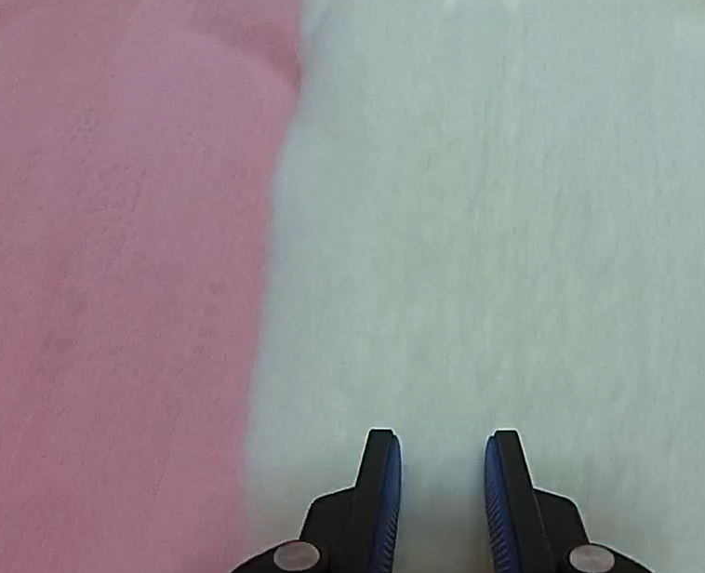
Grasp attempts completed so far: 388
Find the depth of the spot at <577, 189>. I'd say 0.170 m.
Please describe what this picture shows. The picture shows an open black gripper with blue inner pads above a soft-looking surface that is pink on the left and pale greenish white on the right.
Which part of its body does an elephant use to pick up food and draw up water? An elephant uses its trunk to pick up food and draw up water.
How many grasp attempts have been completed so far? 388 grasp attempts.
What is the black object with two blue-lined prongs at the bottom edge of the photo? It appears to be a robotic gripper with two open jaws.
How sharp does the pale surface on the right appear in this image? The pale surface appears rather soft and slightly blurred, with little fine detail.
